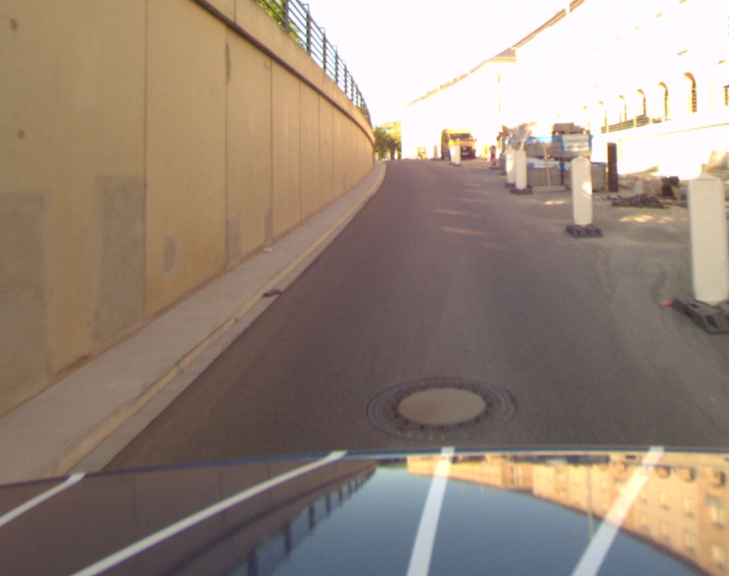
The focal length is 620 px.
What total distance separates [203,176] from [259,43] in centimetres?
244

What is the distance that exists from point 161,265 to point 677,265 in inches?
238

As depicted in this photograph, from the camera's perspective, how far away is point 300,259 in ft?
28.7

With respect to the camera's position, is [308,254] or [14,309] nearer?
[14,309]

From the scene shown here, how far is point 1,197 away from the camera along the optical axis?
3.73 m

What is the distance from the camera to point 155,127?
542cm

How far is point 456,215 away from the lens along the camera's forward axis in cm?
1326

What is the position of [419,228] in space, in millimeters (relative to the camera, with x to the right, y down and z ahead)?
(1068, -1117, 11678)

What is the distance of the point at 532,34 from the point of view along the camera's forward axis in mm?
60430

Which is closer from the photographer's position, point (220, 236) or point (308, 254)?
point (220, 236)

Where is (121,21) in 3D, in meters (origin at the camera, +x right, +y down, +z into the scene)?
(-1.87, -2.05, 4.73)

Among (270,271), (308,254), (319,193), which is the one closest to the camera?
(270,271)

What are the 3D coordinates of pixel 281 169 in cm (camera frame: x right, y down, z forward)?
(-125, -185, 965)

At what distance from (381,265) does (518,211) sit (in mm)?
6265

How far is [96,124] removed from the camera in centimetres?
455

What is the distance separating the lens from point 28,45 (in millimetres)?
3742

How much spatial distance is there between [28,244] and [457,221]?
9.60m

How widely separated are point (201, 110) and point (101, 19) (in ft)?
6.42

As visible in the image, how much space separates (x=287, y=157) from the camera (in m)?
10.1

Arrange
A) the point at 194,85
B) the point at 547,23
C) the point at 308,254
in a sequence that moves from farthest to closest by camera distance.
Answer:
the point at 547,23
the point at 308,254
the point at 194,85

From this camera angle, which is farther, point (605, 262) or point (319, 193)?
point (319, 193)

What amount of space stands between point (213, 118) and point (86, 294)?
281 cm

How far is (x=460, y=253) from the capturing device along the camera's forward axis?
9.25 metres
